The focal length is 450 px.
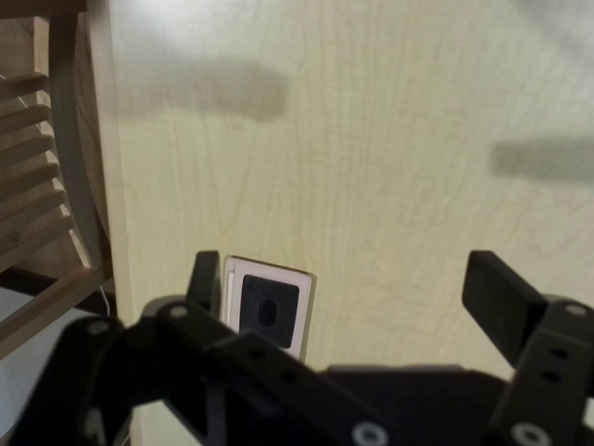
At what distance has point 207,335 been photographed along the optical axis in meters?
0.103

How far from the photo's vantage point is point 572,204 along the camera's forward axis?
0.324m

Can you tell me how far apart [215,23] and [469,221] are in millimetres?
232

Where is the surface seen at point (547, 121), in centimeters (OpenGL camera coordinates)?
(15.8, 6.5, -30.3)

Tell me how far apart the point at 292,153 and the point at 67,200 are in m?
0.525

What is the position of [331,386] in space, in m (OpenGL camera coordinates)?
(0.006, -0.029, -0.081)

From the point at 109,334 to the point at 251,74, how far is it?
0.263 meters

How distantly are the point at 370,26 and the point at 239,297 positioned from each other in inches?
9.95

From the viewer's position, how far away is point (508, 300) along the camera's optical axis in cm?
14.0

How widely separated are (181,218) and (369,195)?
6.56 inches

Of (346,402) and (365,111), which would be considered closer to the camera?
(346,402)

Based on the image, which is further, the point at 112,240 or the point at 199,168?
the point at 112,240

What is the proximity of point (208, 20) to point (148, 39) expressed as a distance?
2.03 inches

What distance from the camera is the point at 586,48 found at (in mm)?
281

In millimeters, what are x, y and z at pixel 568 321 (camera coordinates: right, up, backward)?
(66, -24, -117)

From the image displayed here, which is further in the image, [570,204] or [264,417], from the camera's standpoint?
[570,204]

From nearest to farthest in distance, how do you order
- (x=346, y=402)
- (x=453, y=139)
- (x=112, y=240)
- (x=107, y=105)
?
(x=346, y=402), (x=453, y=139), (x=107, y=105), (x=112, y=240)

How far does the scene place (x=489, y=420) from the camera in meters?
0.083

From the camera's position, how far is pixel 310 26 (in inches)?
12.01

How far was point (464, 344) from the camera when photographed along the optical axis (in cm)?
39.7

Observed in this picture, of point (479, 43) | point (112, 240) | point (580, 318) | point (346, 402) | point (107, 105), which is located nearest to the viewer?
point (346, 402)

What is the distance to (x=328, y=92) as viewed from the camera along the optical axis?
323 millimetres

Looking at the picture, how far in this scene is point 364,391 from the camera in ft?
0.293
